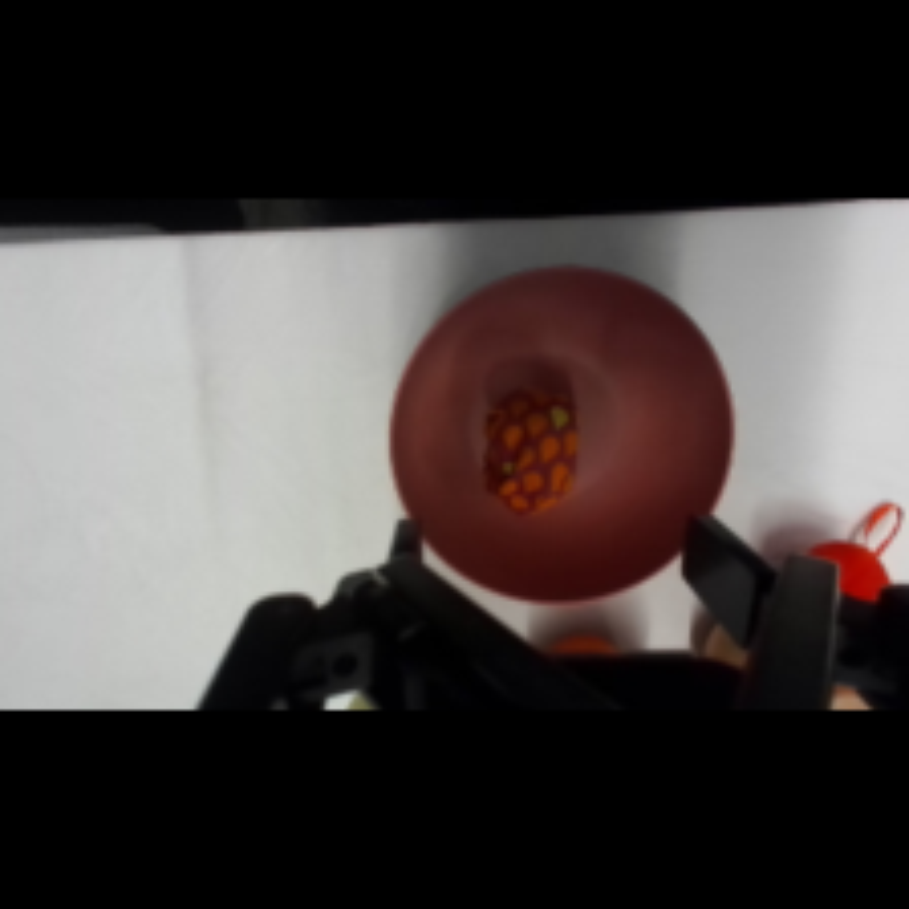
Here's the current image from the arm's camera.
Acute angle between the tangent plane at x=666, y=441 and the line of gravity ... 35°
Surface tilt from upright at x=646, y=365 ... 31°
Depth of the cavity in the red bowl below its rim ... 5.7 centimetres
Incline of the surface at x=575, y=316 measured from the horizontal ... 60°
